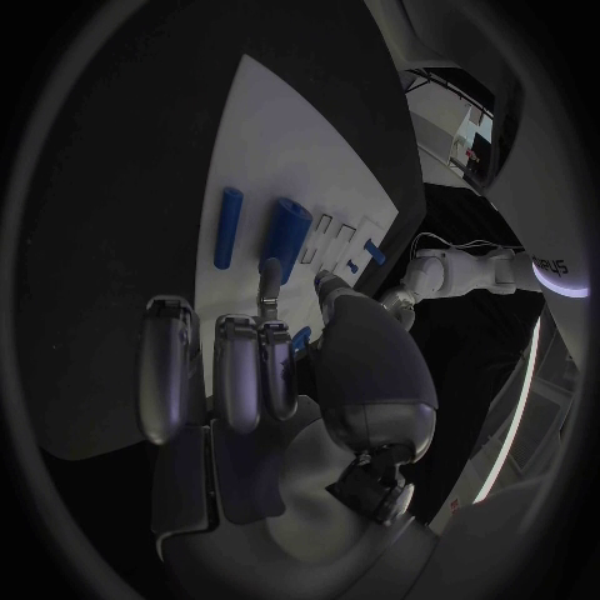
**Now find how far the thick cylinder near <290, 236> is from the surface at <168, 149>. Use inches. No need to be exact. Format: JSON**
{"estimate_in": 4}

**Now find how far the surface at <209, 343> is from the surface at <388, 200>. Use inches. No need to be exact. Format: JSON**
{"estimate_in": 13}

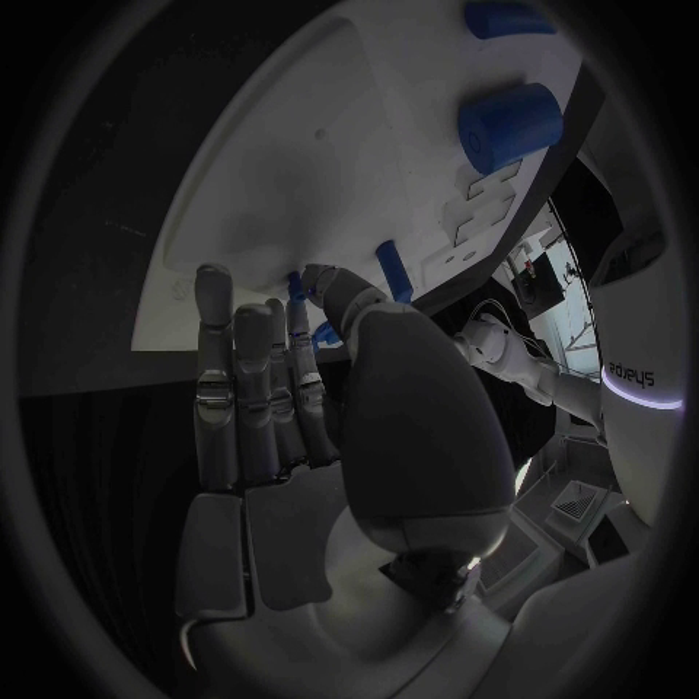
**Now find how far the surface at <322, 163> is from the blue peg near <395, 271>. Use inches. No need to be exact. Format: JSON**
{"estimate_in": 3}

